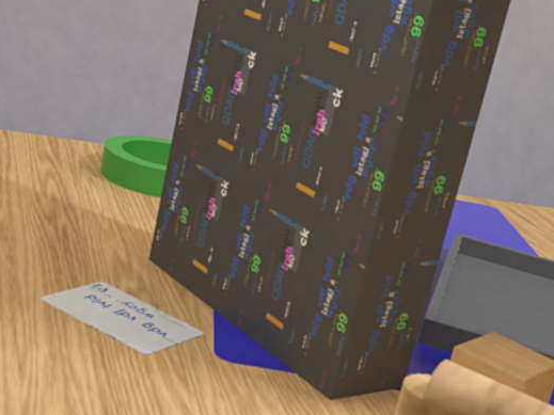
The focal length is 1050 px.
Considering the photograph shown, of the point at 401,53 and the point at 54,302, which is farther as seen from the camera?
the point at 54,302

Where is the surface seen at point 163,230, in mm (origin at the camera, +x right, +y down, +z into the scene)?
(-77, 16, 712)

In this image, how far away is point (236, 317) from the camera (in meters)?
0.65

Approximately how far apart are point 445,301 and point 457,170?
0.22 metres

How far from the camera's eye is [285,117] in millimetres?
608

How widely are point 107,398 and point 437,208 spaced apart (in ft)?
0.67

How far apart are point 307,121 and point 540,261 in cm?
36.4

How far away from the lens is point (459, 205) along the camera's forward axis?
1067mm

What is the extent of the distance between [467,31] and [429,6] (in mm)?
32

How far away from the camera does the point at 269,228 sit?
0.62 meters

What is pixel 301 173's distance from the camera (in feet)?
1.96

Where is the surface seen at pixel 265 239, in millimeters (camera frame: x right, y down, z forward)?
(-7, 19, 624)

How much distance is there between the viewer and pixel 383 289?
0.57 meters

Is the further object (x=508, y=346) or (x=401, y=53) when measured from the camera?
(x=508, y=346)

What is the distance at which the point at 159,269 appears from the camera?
0.72 m

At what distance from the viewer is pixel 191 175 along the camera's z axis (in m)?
0.69
